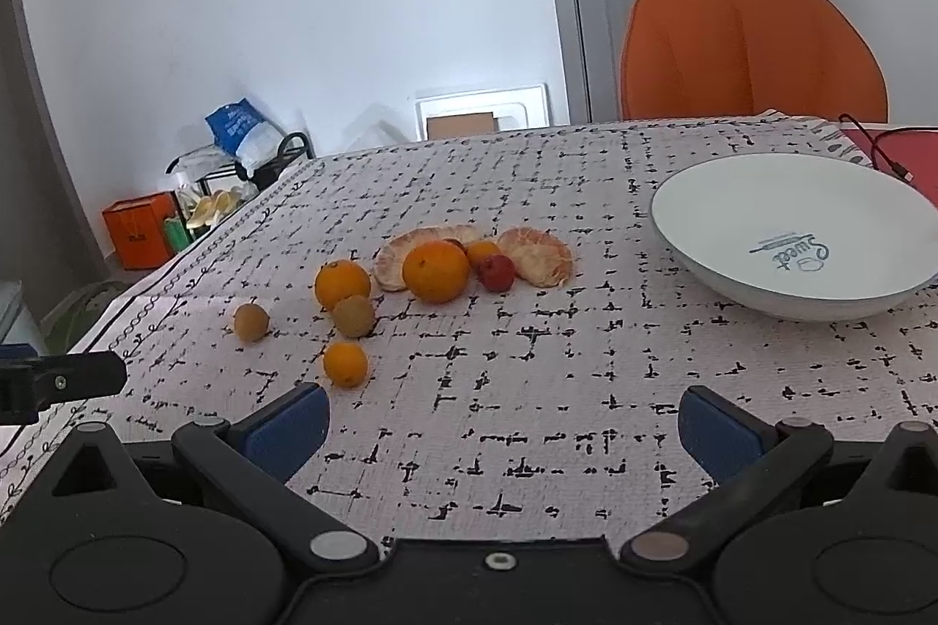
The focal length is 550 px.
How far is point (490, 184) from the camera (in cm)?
50.9
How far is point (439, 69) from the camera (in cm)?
183.4
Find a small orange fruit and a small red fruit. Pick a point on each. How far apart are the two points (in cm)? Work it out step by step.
Small orange fruit: at (344, 360), depth ≈ 28.7 cm
Small red fruit: at (495, 271), depth ≈ 34.8 cm
Difference in the image plane ≈ 9.4 cm
Depth difference = 34.8 - 28.7 = 6.1 cm
Total distance = √(difference in the image plane² + depth difference²) = √(9.4² + 6.1²) = 11.2 cm
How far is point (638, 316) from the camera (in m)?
0.309
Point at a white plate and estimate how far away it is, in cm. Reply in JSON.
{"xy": [788, 234], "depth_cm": 34.8}
